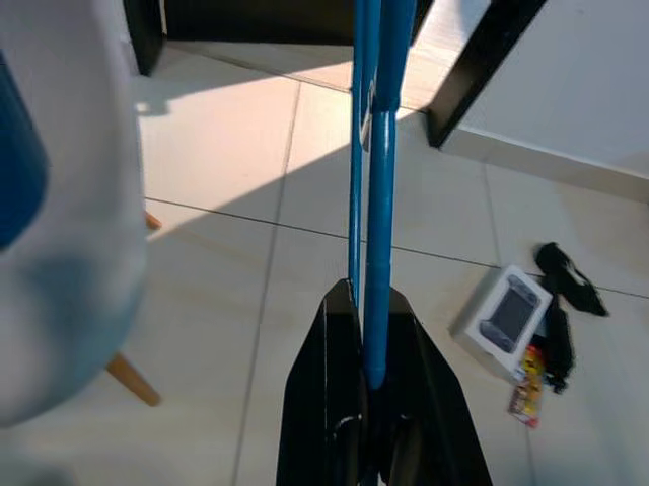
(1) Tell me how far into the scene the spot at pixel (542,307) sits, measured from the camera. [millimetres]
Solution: 994 millimetres
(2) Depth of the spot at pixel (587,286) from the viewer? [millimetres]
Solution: 1052 millimetres
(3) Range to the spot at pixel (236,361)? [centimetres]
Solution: 82.0 centimetres
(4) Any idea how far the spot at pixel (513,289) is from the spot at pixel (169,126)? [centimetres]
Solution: 93.8 centimetres
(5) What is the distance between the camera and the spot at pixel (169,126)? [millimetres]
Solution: 1009 millimetres
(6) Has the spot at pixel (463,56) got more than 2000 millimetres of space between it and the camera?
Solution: No
